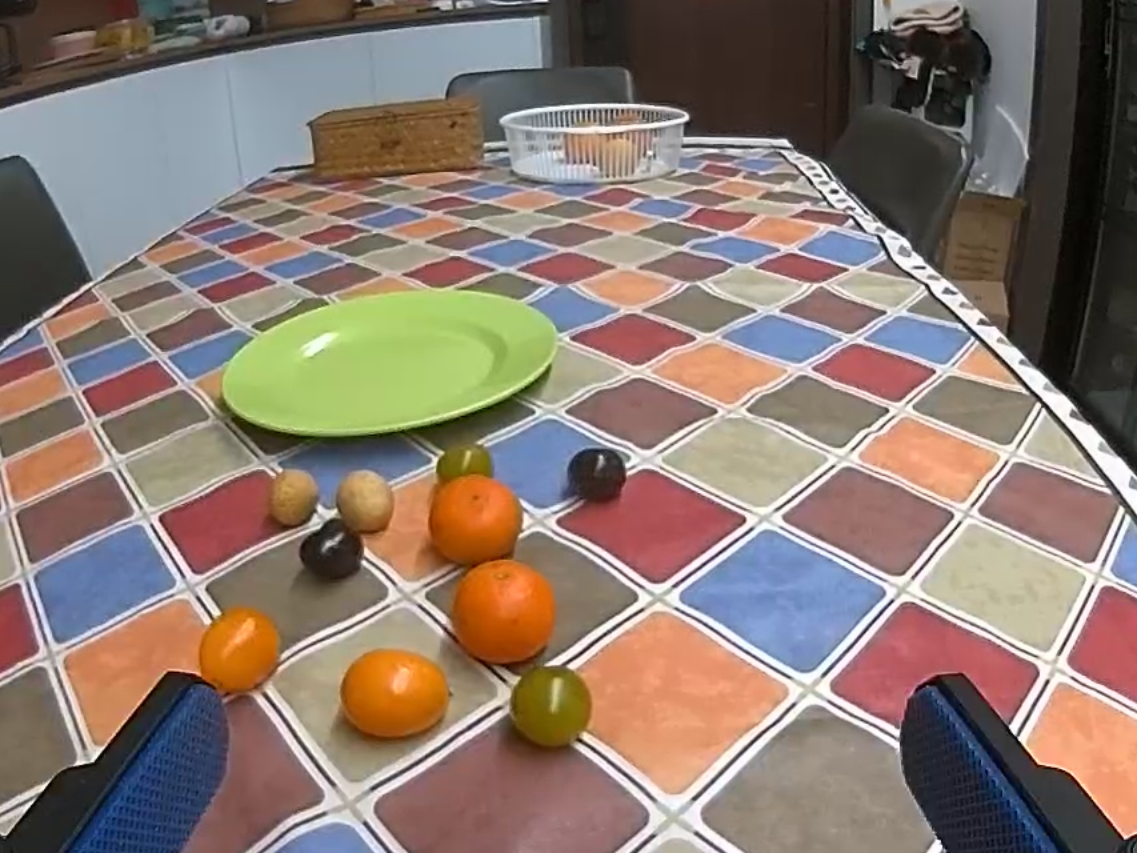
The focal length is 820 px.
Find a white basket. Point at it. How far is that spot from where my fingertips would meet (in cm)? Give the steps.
Where the fingertips would meet: pixel (573, 659), depth ≈ 12.9 cm
White basket: pixel (556, 143), depth ≈ 100.0 cm
Forward = object depth - fingertip depth = 100.0 - 12.9 = 87.1 cm
Right of the fingertips ≈ -1.4 cm
Down from the fingertips ≈ -40.4 cm
Total distance = sqrt(forward^2 + right^2 + down^2) = sqrt(87.1^2 + (-1.4)^2 + (-40.4)^2) = 96.0 cm
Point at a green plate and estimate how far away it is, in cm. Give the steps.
Location: (401, 360)
Opposite edges: (223, 391), (556, 334)
Size in pixels = sqrt((556 - 223)^2 + (391 - 334)^2) = 338 px
True size ≈ 21.9 cm
Distance = focal length * true size / size in pixels = 820 * 21.9 / 338 = 53.1 cm
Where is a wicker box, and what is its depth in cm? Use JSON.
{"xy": [431, 131], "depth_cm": 113.4}
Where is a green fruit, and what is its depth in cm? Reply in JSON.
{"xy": [549, 703], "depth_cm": 26.2}
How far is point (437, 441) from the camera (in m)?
0.458
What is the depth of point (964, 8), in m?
2.029
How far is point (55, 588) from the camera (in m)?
0.346
